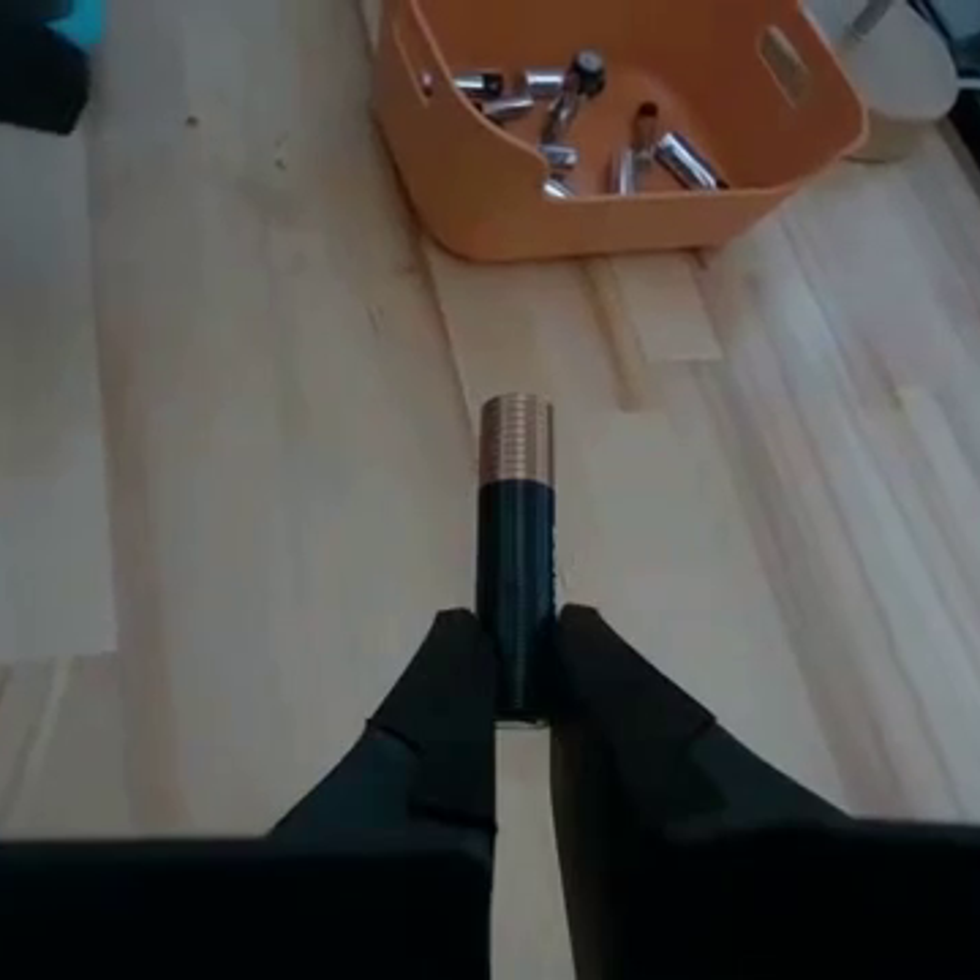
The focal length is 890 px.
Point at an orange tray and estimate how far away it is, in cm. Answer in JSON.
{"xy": [728, 58], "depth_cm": 44.7}
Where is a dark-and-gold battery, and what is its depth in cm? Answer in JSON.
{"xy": [518, 447], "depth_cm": 11.4}
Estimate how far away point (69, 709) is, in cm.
26.6
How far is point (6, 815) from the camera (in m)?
0.249
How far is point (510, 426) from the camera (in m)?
0.116
